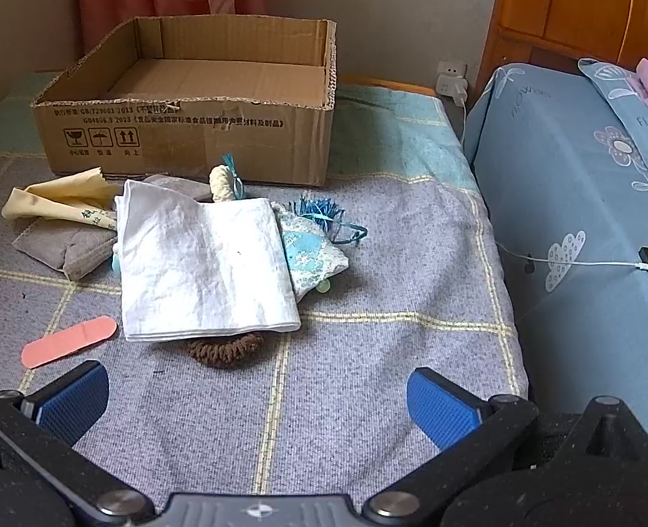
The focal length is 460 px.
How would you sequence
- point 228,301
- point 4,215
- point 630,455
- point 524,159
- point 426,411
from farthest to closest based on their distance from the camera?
point 524,159 → point 4,215 → point 228,301 → point 426,411 → point 630,455

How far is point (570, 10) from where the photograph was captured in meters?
0.897

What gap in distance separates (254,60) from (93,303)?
1.244ft

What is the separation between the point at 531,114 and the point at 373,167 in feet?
2.058

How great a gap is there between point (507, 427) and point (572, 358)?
2.264ft

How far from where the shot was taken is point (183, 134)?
1.124ft

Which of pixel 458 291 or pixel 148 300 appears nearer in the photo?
pixel 148 300

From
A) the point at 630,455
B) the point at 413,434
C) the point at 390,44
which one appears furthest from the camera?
the point at 390,44

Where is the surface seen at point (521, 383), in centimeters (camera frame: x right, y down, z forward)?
(12.9, 7.6, 27.3)

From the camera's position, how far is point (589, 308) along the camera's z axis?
633 millimetres

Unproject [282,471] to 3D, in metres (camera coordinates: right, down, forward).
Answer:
(-0.019, 0.107, 0.223)

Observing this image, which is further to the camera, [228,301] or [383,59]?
[383,59]

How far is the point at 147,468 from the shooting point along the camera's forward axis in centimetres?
21.2

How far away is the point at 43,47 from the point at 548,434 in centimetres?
80.9

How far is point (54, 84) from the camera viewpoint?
341 mm

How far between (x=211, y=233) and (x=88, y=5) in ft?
2.227

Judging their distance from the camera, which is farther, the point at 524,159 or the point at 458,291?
the point at 524,159

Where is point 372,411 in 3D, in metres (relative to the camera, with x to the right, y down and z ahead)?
(0.028, 0.081, 0.248)

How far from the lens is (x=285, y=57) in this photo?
529 mm

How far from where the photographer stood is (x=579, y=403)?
61.0 cm

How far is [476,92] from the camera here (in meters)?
1.148

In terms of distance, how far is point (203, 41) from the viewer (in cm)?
51.2

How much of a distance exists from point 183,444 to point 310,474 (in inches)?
2.73
